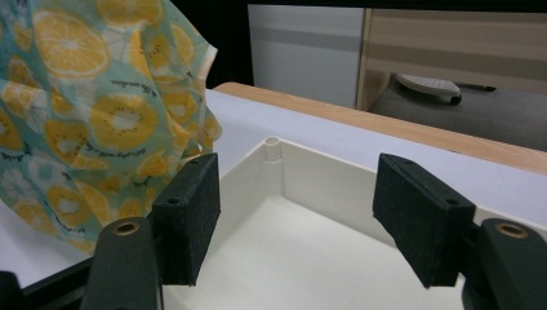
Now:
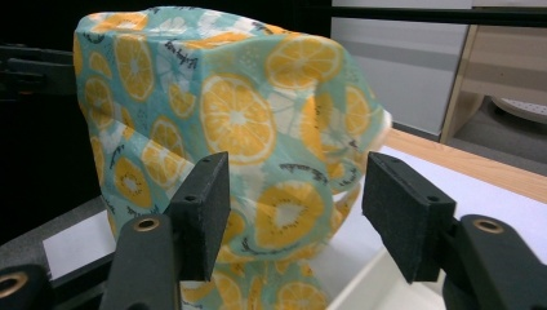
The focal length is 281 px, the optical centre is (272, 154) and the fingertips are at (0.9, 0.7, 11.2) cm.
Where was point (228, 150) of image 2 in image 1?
[59, 66]
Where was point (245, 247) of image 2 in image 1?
[88, 146]
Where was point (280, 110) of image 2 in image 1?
[113, 42]
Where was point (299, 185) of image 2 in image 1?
[131, 96]
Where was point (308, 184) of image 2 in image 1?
[139, 96]
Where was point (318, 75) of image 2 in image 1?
[149, 18]
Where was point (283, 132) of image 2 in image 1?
[116, 58]
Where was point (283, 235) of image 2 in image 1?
[122, 137]
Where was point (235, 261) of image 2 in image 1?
[90, 167]
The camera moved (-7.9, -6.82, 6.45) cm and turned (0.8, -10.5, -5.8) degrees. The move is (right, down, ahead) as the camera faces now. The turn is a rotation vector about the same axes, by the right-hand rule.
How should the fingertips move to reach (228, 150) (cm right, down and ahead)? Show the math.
Same point in image 1: (59, 66)
Lens distortion: small
Corrected for the turn = (59, 66) rotated by (-0.8, 10.5, 5.8) degrees = (140, 63)
Shift in x = 140 - 228 = -88 px
Pixels from centre = 140 - 272 = -132 px
Depth = (focal length · move right - pixels from centre · move ahead) / shift = (281 · (-7.9) - (-132) · 6.45) / (-88) = (-2219.9 - (-851.4)) / (-88) = -1368.5 / (-88) = 15.6 cm
Right of the camera = (x - centre x) · depth / focal length = (228 - 272) · 15.6 / 281 = -2.4 cm
Down from the camera = (y - centre y) · depth / focal length = (150 - 154) · 15.6 / 281 = -0.2 cm
From the fingertips = (right, down, depth) - fingertips = (-2.4, -0.2, 15.6) - (0.9, 0.7, 11.2) = (-3.3, -0.9, 4.4) cm
Between the fingers? no
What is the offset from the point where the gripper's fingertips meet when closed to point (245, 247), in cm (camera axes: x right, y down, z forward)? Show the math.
Same point in image 1: (88, 146)
Lens distortion: small
Corrected for the turn = (88, 146) rotated by (-0.8, 10.5, 5.8) degrees = (156, 136)
Shift in y = 136 - 247 = -111 px
Pixels from centre = 136 - 154 = -18 px
Depth = (focal length · move down - pixels from centre · move ahead) / shift = (281 · (-6.82) - (-18) · 6.45) / (-111) = (-1916.42 - (-116.1)) / (-111) = -1800.32 / (-111) = 16.2 cm
Right of the camera = (x - centre x) · depth / focal length = (245 - 272) · 16.2 / 281 = -1.6 cm
Down from the camera = (y - centre y) · depth / focal length = (247 - 154) · 16.2 / 281 = 5.4 cm
From the fingertips = (right, down, depth) - fingertips = (-1.6, 5.4, 16.2) - (0.9, 0.7, 11.2) = (-2.5, 4.7, 5.0) cm
Between the fingers? no
